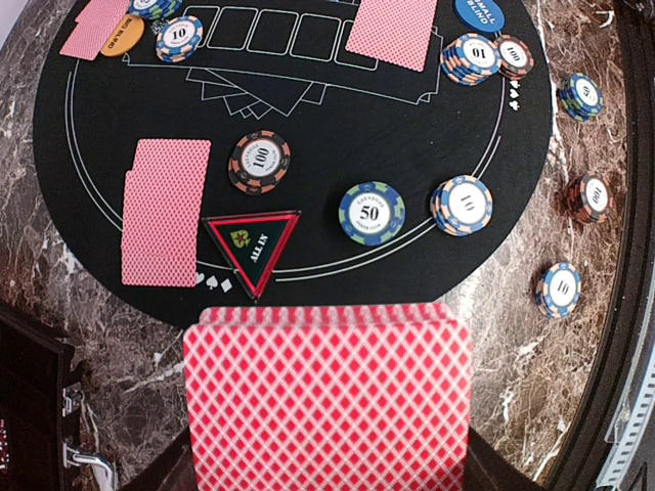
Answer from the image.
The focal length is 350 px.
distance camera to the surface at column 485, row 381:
9.2 inches
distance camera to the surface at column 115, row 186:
9.5 inches
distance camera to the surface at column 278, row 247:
9.2 inches
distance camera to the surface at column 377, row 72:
9.6 inches
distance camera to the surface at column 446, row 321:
2.7 inches
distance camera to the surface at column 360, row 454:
2.6 inches
